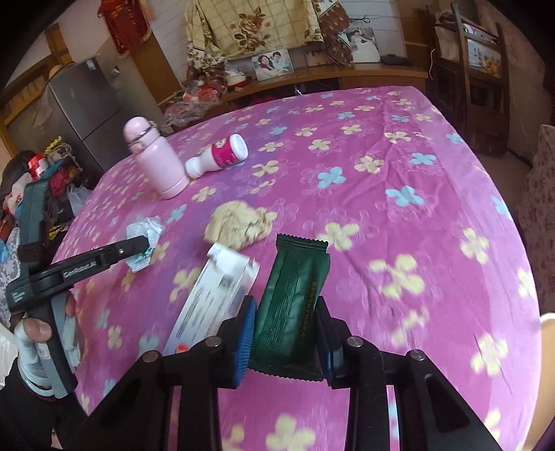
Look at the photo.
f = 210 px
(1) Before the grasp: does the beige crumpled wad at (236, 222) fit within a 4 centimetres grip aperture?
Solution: no
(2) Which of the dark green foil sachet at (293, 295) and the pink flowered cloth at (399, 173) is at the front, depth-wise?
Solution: the dark green foil sachet
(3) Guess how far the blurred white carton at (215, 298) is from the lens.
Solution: 17.7 centimetres
